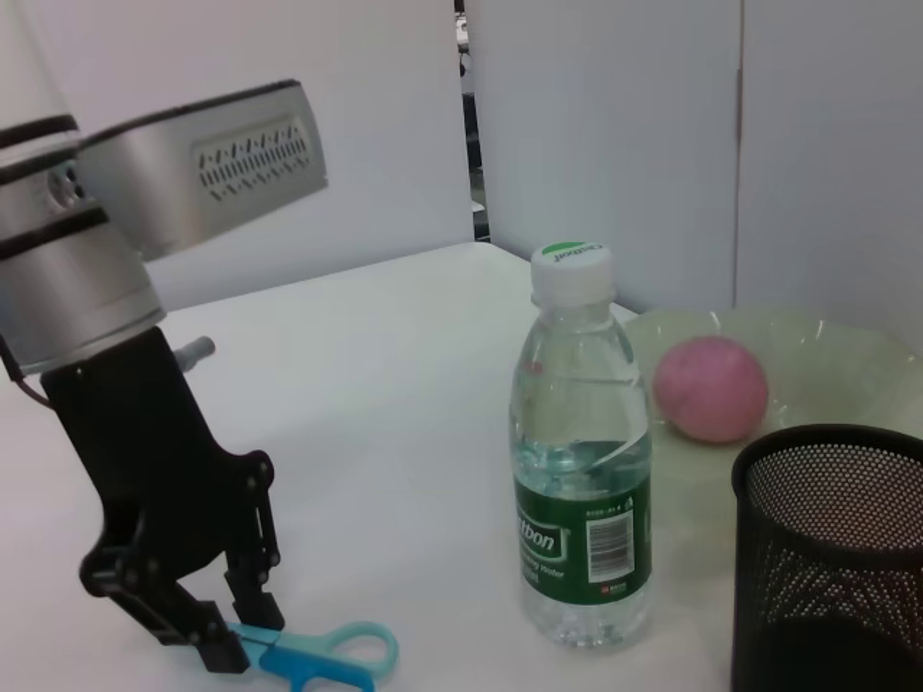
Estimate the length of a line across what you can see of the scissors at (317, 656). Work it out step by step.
Actual size ~ 6.7 cm
Edge pixels: (248, 656), (397, 656)
Size in pixels = 397 - 248 = 149 px
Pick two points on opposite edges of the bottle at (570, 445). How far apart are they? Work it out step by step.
Actual size ~ 5.7 cm
Edge pixels: (511, 449), (649, 440)
Size in pixels = sqrt((649 - 511)**2 + (449 - 440)**2) = 138 px
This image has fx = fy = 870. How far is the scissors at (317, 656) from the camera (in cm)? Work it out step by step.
Distance from the camera = focal length * actual size / size in pixels = 870 * 6.7 / 149 = 39.1 cm
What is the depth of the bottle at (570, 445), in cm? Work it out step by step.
Distance from the camera = focal length * actual size / size in pixels = 870 * 5.7 / 138 = 35.9 cm
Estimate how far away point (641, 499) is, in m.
0.36
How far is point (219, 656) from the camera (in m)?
0.38
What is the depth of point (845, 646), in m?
0.30
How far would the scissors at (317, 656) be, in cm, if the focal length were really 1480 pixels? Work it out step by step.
Distance from the camera = focal length * actual size / size in pixels = 1480 * 6.7 / 149 = 66.6 cm
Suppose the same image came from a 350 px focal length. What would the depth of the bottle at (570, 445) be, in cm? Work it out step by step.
Distance from the camera = focal length * actual size / size in pixels = 350 * 5.7 / 138 = 14.5 cm
